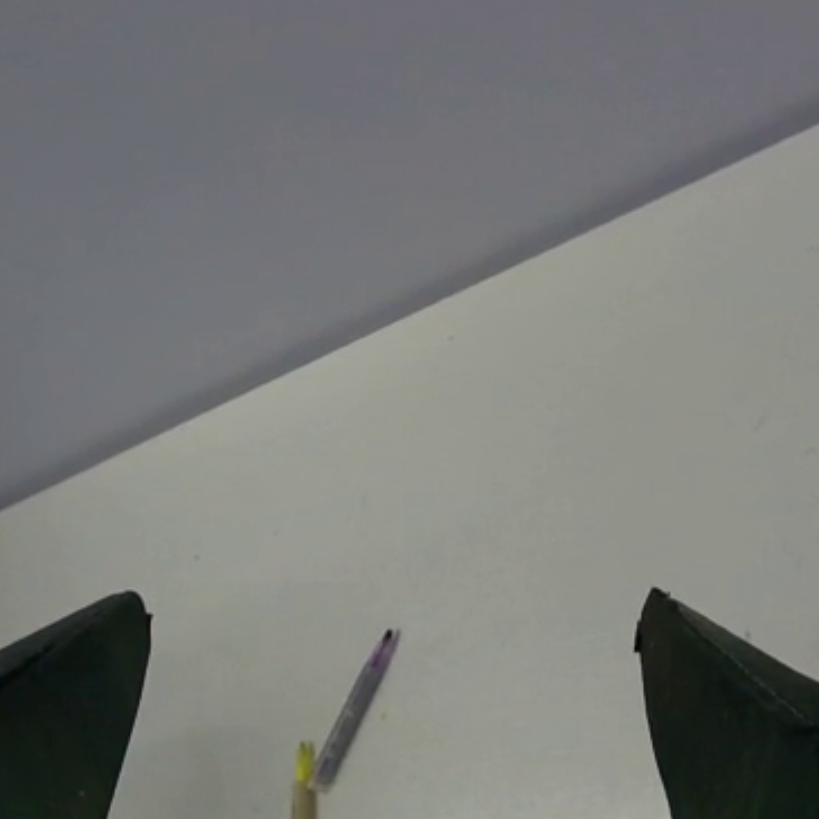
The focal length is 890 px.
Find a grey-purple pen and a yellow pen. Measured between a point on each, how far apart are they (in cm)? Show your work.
Grey-purple pen: pixel (336, 748), depth: about 53.5 cm
Yellow pen: pixel (304, 802), depth: about 53.4 cm
Offset across the image: about 3.8 cm
Depth offset = 53.5 - 53.4 = 0.1 cm
Total distance = sqrt(offset across the image^2 + depth offset^2) = sqrt(3.8^2 + 0.1^2) = 3.8 cm
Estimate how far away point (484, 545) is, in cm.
53.4
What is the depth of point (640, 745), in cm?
43.0
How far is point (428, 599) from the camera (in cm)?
54.3
